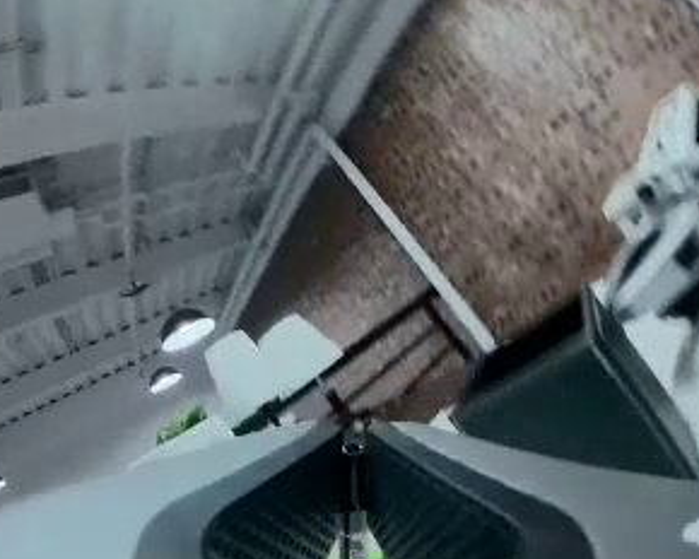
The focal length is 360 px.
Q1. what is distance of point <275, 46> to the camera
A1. The depth is 237.0 centimeters.

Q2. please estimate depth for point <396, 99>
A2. That's 241.0 centimeters.

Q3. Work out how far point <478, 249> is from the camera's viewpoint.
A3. It's 241.1 centimeters away.

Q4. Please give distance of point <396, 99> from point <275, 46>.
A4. That's roughly 100.6 centimeters.

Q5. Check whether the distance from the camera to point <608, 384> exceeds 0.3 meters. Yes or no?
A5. no

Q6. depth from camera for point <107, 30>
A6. The depth is 151.5 centimeters.

